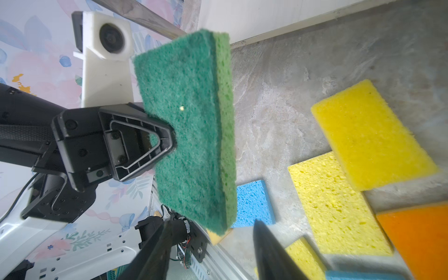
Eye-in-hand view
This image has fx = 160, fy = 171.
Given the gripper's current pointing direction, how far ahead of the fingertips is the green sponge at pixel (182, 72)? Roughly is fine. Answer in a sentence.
To be level with the green sponge at pixel (182, 72), the gripper must still advance 0.04m.

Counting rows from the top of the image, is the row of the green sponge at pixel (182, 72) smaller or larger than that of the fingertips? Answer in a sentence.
The row number is smaller for the green sponge at pixel (182, 72).

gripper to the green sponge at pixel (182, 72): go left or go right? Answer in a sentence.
With respect to the fingers, the green sponge at pixel (182, 72) is located on the left.

